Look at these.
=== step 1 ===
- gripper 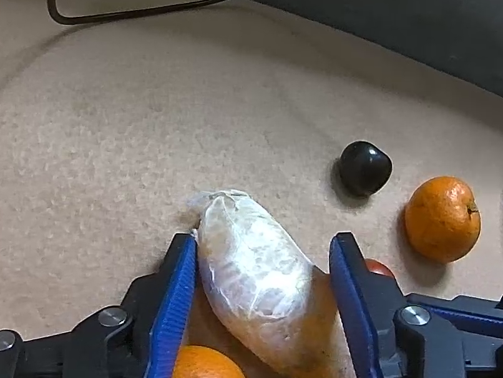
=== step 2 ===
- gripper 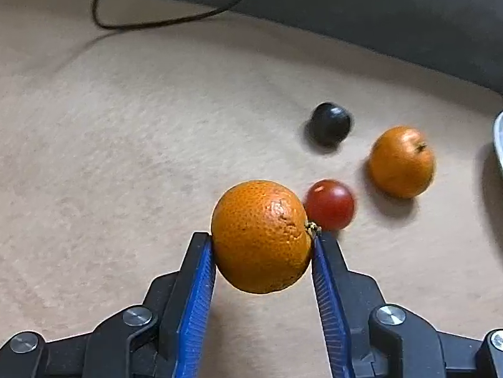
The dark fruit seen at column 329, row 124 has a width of 2.5 centimeters.
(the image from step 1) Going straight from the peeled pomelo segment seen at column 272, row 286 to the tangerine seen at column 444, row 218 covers 8.9 centimeters.
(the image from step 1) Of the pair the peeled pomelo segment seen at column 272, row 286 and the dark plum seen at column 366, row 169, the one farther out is the dark plum.
